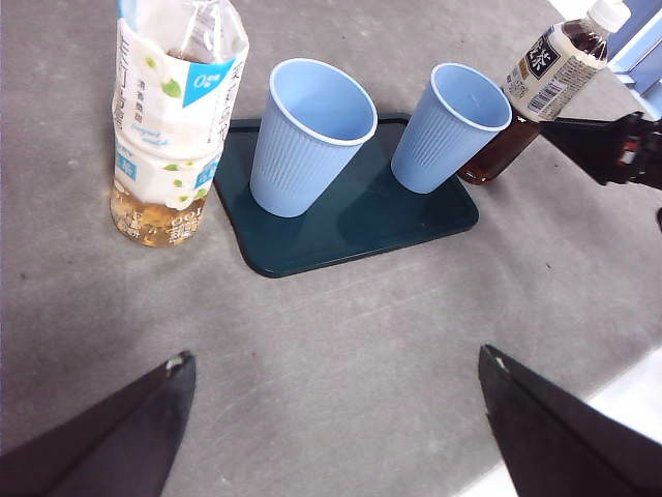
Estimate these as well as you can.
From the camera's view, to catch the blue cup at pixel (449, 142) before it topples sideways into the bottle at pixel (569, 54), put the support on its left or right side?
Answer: Right.
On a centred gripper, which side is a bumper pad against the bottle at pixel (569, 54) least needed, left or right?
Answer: Left.
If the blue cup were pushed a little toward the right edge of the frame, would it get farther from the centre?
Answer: Yes.
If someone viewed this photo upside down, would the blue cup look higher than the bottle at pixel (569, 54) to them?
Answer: Yes.
